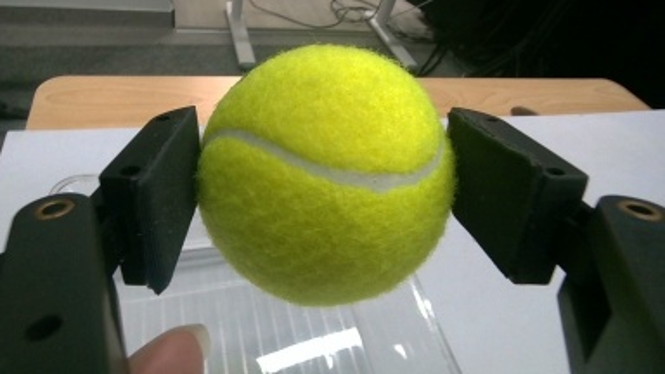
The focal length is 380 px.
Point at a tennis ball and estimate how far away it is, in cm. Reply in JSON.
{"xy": [326, 179], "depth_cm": 6.5}
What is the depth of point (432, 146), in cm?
7.4
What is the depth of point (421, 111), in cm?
7.5
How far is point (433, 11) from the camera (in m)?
1.97
